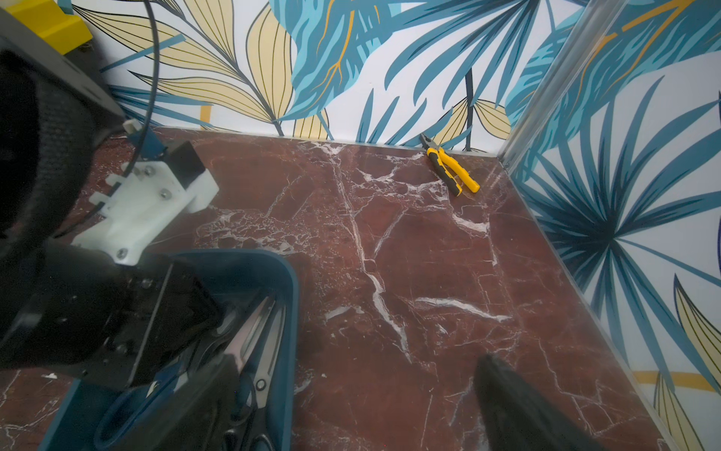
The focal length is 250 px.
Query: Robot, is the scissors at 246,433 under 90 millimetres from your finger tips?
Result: no
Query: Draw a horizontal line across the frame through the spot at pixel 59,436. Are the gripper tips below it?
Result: no
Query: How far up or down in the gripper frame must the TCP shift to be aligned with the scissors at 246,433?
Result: 168 millimetres down
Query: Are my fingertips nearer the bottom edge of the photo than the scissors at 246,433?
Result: no
